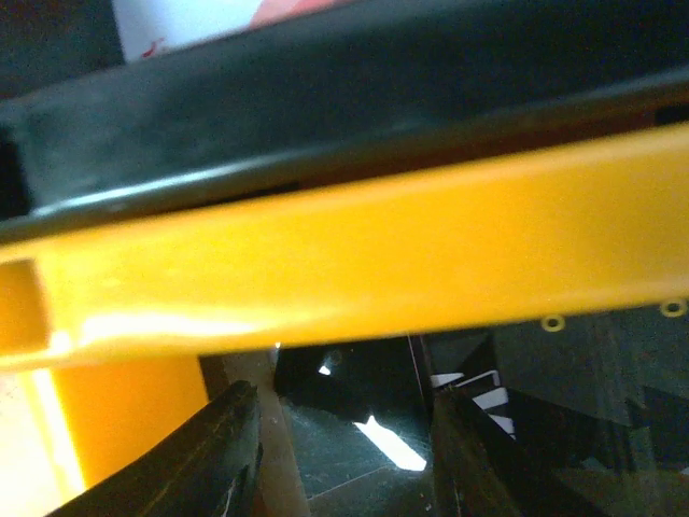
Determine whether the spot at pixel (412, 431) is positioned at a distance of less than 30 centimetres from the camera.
yes

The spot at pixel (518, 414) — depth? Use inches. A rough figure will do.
I'd say 4 inches.

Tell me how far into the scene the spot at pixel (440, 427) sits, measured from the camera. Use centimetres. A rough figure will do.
It's roughly 9 centimetres from the lens.

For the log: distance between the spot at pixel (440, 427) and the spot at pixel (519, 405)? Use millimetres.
About 21 millimetres.

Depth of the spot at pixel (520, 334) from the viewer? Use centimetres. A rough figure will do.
9 centimetres.

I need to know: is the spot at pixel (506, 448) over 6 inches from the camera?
no

